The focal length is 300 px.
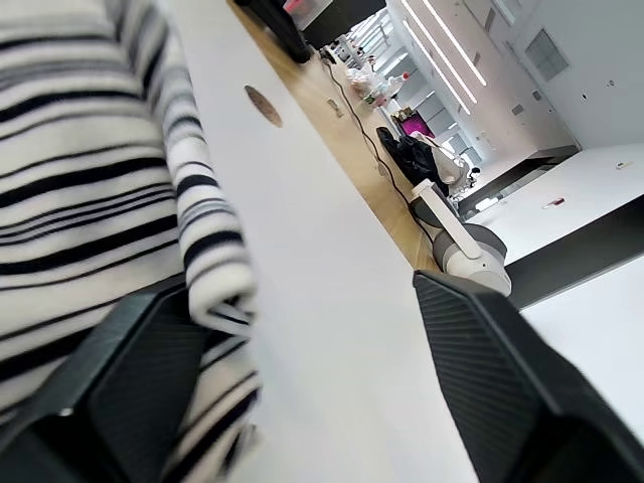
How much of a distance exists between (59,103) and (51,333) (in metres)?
0.076

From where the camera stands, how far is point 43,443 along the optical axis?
0.158 feet

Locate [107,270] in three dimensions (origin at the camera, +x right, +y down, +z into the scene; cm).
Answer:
(-6.1, 0.3, 8.9)

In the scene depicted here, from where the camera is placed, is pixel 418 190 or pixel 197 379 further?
pixel 418 190

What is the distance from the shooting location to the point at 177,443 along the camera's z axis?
0.078 meters

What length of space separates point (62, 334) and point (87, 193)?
43 mm

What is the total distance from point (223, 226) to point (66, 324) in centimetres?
4.6

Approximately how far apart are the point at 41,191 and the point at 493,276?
568 mm

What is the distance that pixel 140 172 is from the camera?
10.4 centimetres

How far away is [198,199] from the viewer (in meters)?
0.084

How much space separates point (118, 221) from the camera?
95 millimetres

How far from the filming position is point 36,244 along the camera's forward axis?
0.081 meters

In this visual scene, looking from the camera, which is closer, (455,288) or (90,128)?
(455,288)

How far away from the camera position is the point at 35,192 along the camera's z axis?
0.281 feet

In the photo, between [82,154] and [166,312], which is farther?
[82,154]

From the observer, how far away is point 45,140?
92mm

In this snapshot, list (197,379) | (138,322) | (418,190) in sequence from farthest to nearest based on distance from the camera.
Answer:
(418,190)
(197,379)
(138,322)

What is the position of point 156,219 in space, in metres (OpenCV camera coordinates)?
(-0.055, -0.014, 0.103)

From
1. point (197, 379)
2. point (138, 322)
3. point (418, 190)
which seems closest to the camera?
point (138, 322)

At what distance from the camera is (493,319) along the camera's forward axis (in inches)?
2.46

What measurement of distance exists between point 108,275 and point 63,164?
0.038 m

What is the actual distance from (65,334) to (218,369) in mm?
39

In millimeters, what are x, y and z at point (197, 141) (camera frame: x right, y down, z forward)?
(-39, -38, 98)
